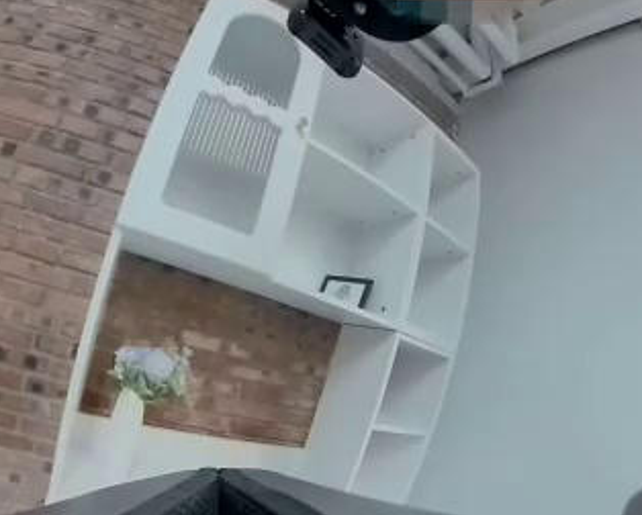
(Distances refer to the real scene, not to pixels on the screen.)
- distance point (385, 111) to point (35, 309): 43.9 inches.
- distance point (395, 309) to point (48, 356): 35.5 inches.
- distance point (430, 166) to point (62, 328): 43.3 inches.
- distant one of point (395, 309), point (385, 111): Point (385, 111).
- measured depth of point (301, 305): 33.2 inches.
